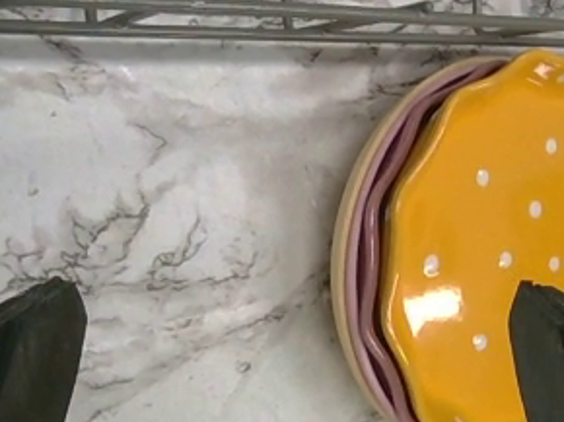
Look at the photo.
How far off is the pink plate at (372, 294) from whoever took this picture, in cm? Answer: 31.7 centimetres
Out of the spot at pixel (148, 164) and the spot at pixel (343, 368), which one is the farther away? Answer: the spot at pixel (343, 368)
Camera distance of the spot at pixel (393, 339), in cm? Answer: 31.0 centimetres
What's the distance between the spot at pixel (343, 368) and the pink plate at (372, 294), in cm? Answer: 6.8 centimetres
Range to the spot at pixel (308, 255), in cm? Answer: 35.2 centimetres
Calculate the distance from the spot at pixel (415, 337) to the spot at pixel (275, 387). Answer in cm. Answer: 6.9 centimetres
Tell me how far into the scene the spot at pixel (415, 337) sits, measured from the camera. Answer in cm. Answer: 33.0 centimetres
